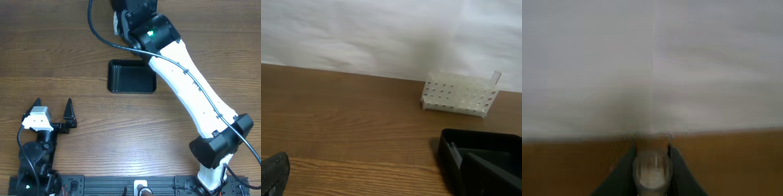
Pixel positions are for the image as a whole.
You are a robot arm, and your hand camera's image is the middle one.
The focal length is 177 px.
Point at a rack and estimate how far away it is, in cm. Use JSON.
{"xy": [459, 94], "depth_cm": 46.5}
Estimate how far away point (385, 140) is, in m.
0.36
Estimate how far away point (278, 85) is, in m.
0.49
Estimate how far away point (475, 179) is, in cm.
8.2
